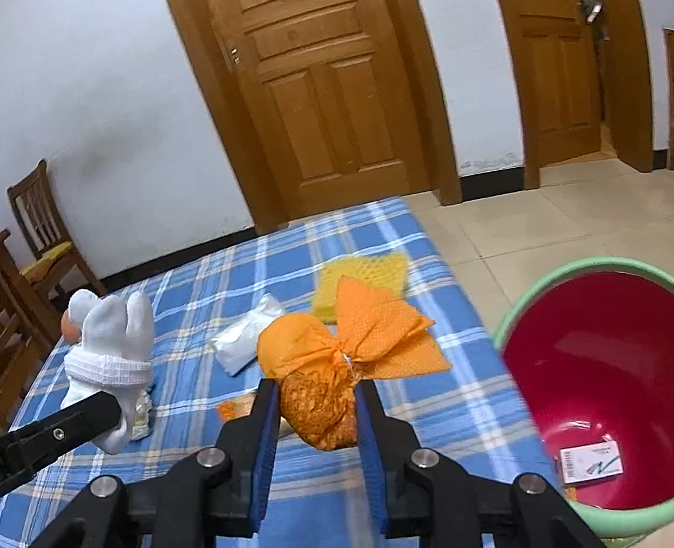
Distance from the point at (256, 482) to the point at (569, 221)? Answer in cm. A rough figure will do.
Somewhere around 160 cm.
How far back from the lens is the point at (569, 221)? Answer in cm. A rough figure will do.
Maybe 129 cm.
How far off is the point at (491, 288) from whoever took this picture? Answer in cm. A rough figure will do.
112 cm from the camera.
